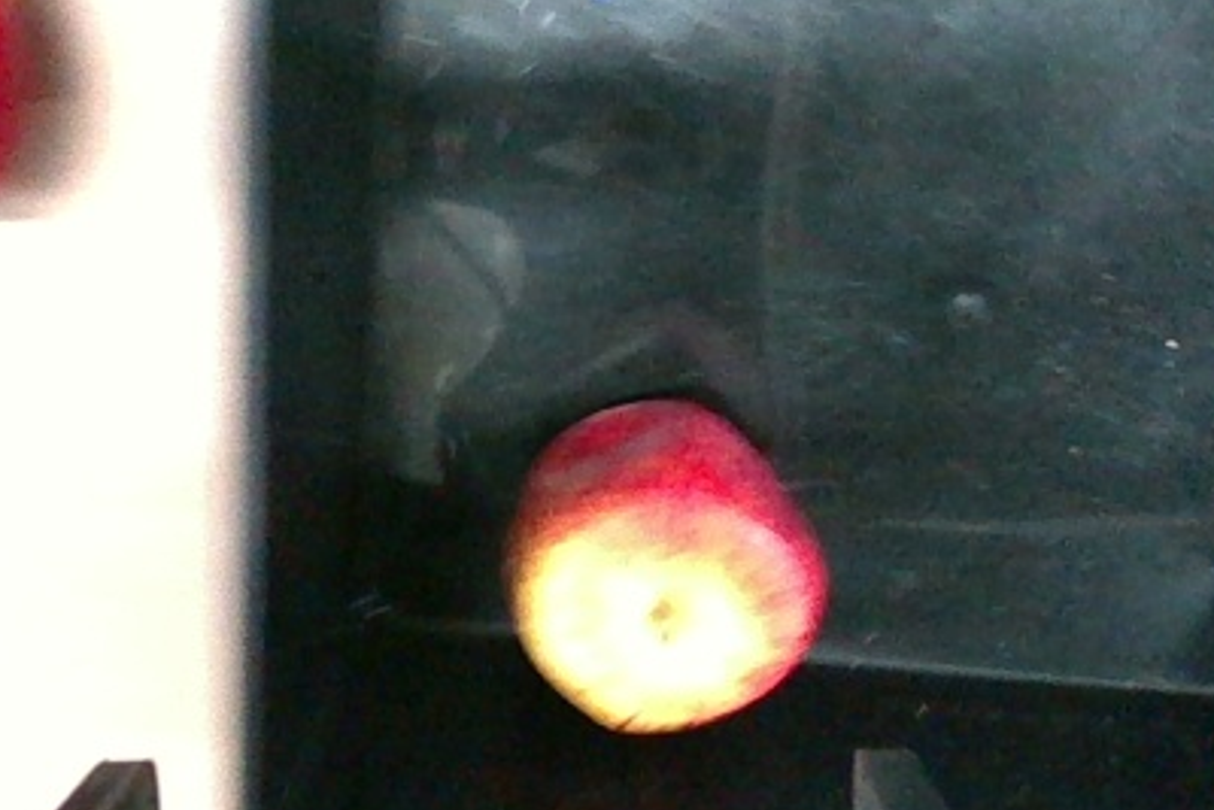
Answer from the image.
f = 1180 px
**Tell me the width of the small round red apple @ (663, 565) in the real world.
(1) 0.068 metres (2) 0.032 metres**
(1) 0.068 metres

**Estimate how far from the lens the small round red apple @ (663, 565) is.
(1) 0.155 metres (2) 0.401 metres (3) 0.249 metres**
(3) 0.249 metres

